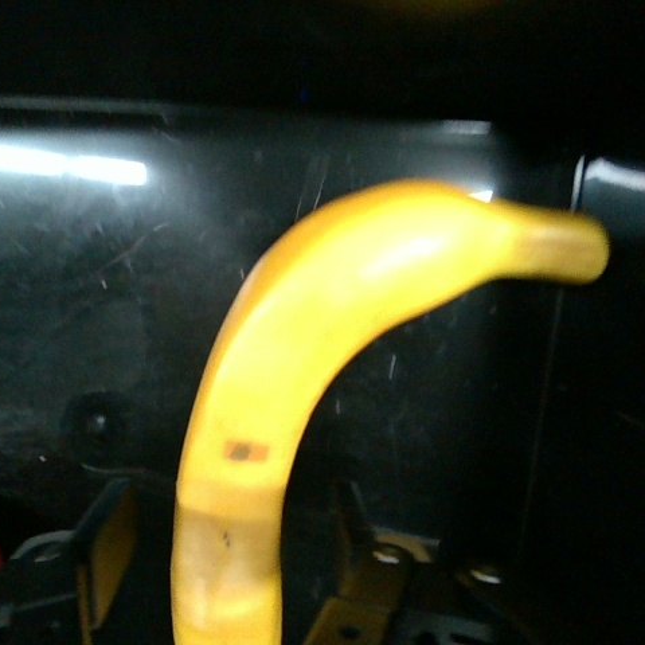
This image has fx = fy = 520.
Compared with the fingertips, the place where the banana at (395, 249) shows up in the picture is higher.
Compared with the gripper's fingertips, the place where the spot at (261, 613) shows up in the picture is lower.
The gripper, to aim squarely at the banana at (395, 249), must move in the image up.
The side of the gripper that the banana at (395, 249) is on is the right.
